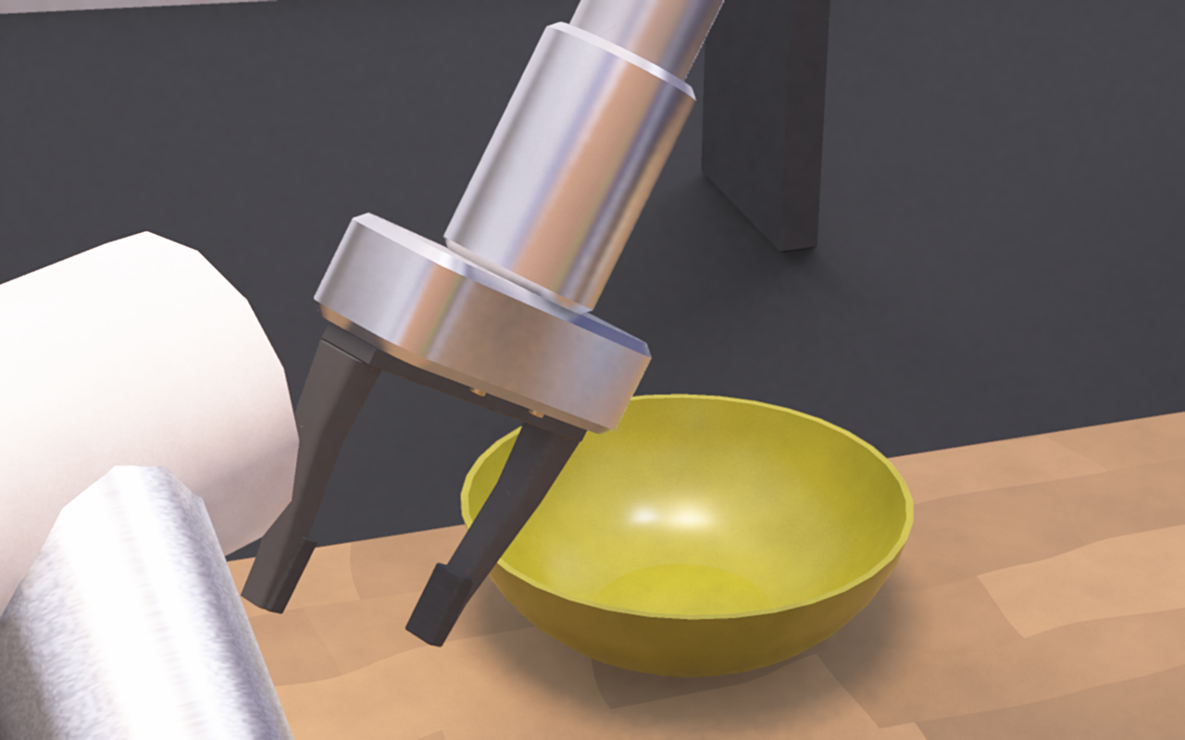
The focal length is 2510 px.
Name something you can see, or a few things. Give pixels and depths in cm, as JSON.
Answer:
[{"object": "bowl", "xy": [702, 536], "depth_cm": 112.8}]

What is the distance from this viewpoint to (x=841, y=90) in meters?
3.910

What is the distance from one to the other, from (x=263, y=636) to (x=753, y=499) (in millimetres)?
228

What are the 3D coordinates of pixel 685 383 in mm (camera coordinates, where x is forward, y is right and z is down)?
(3006, 111, 16)

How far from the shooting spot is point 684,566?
1.114m

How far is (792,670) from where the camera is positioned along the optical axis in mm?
1048

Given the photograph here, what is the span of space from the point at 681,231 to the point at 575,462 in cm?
230.0

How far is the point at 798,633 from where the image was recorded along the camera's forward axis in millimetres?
993

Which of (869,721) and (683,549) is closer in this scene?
(869,721)

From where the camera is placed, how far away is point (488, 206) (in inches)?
30.21

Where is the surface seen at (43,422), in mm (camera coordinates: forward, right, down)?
(472, -103, 10)

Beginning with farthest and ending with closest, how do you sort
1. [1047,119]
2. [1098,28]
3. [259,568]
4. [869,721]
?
[1098,28]
[1047,119]
[869,721]
[259,568]

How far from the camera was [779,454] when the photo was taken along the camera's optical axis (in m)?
1.130

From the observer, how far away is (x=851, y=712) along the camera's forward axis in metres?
1.021

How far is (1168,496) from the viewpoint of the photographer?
118.3 centimetres

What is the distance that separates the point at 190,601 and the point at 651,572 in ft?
2.132

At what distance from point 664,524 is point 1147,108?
2.876 m

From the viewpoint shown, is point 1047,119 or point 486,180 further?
point 1047,119
